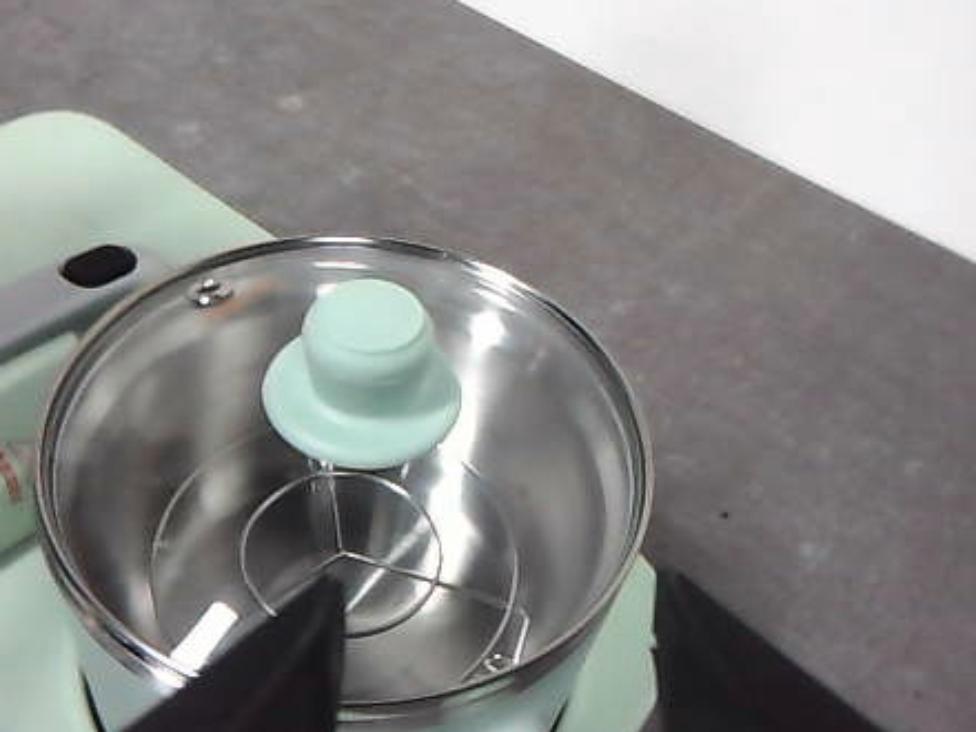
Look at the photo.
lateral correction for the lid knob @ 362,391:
left
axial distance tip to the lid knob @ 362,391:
11 centimetres
